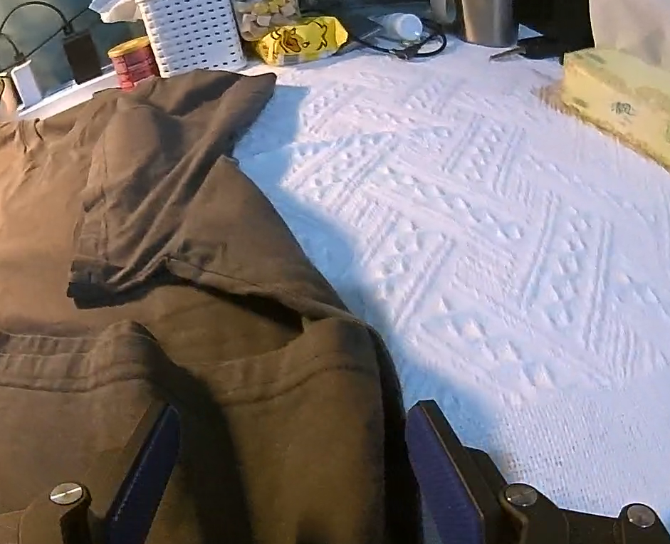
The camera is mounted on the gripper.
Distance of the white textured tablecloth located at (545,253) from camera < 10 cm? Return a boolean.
False
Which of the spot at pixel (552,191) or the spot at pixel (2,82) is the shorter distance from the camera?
The spot at pixel (552,191).
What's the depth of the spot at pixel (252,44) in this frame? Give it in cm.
45.1 cm.
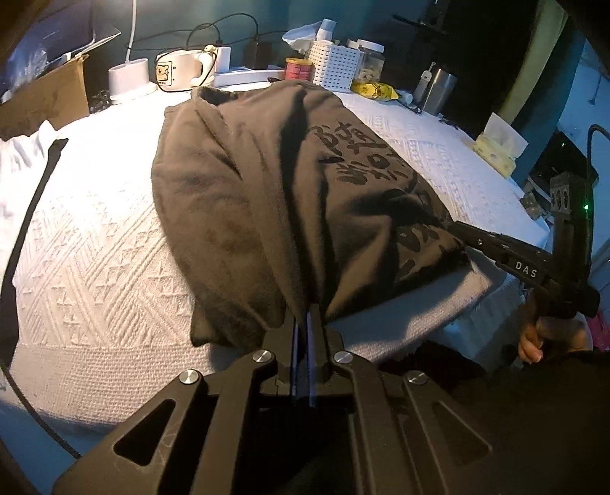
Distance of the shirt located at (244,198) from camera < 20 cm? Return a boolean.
True
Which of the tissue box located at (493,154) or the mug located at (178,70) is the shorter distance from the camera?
The mug.
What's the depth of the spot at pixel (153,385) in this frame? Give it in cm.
9.5 cm.
